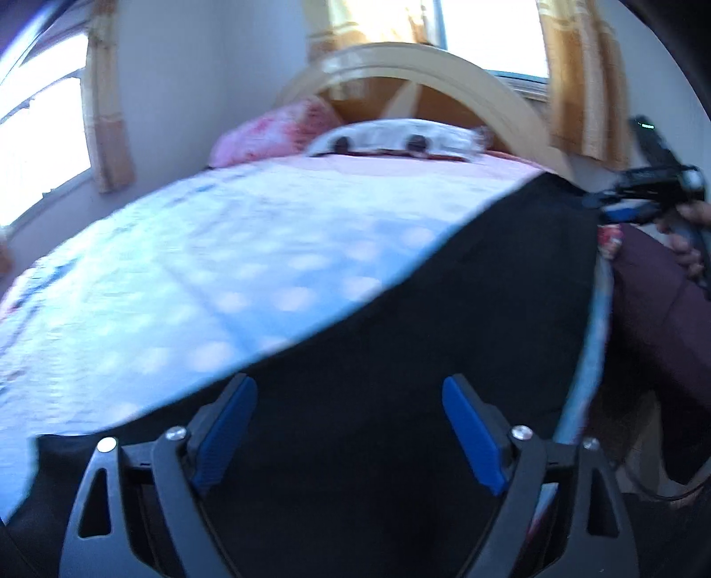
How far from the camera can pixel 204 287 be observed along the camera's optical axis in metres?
0.260

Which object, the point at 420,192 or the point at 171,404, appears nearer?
the point at 171,404

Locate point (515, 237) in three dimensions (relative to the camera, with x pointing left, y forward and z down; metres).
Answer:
(-0.169, 0.232, -0.067)

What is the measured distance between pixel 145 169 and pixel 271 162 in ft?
4.883

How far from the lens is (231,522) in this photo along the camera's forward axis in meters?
0.096

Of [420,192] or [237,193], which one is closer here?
[420,192]

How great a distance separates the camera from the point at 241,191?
23.01 inches

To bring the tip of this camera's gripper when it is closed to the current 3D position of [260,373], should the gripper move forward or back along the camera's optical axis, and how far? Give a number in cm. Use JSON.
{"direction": "forward", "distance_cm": 4.0}

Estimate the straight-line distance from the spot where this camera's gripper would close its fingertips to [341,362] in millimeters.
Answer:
45

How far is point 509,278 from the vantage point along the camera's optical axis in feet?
0.657

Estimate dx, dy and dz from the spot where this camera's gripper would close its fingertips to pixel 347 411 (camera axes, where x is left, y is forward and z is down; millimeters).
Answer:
(0, 18, 27)

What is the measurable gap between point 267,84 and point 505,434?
2.078 meters

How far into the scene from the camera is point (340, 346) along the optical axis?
7.31 inches

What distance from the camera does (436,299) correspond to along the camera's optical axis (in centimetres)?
19.9

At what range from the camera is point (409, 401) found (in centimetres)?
15.0

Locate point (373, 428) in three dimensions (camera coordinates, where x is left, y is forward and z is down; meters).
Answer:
(-0.014, 0.140, 0.069)

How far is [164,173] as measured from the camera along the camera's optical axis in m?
1.610

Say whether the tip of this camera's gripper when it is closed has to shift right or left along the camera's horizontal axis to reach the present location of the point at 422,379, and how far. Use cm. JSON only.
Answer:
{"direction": "right", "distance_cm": 4.7}

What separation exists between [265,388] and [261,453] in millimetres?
44

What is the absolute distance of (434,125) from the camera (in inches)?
27.14

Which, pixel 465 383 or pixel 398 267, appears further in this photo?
pixel 398 267

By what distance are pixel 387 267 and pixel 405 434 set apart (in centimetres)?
15.6

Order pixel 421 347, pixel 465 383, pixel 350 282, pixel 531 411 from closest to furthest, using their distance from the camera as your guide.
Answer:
pixel 465 383 < pixel 531 411 < pixel 421 347 < pixel 350 282

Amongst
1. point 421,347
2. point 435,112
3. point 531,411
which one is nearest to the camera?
point 531,411

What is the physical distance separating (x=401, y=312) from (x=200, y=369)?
15.6 cm

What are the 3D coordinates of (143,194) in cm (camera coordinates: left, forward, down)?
(157.9, 153.9, -84.1)

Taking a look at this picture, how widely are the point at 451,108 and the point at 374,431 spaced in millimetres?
1166
